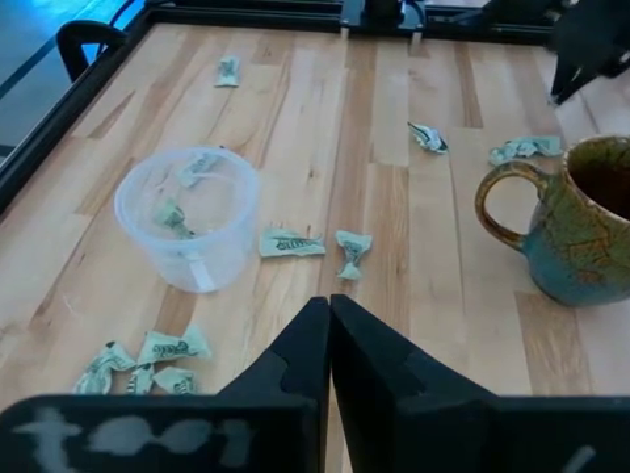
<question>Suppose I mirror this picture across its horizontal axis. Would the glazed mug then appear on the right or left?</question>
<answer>right</answer>
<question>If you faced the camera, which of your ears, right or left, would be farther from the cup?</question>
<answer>left</answer>
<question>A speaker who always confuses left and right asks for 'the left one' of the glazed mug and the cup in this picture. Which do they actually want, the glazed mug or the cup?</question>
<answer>the glazed mug</answer>
